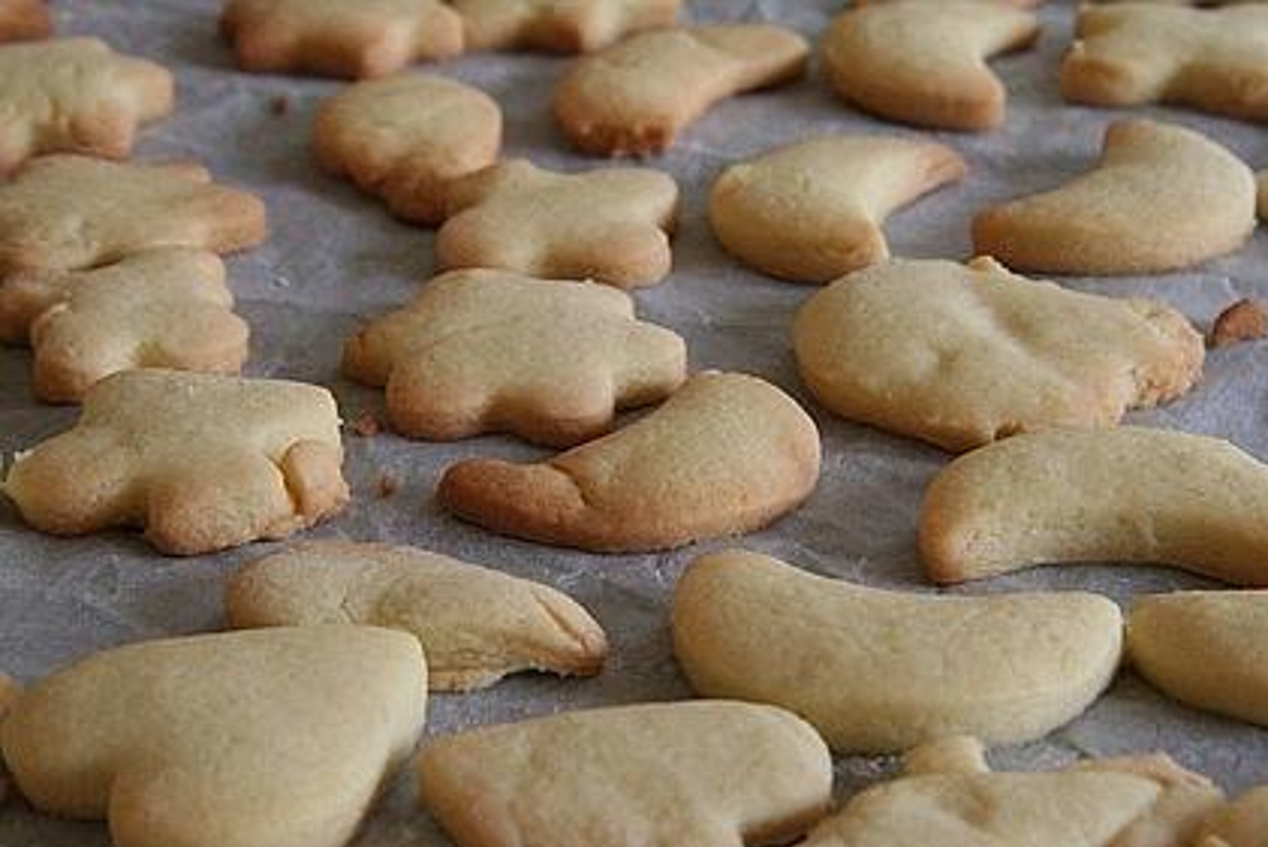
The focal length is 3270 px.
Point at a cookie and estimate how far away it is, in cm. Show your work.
Position in the image: (890, 652)
Opposite edges: (673, 631), (1112, 676)
Size in pixels = sqrt((1112 - 673)^2 + (676 - 631)^2) = 441 px
Physical size: about 5.3 cm
Depth = focal length * physical size / size in pixels = 3270 * 5.3 / 441 = 39.3 cm
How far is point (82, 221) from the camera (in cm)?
48.7
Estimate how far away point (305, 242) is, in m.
0.50
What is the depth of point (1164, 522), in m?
0.42
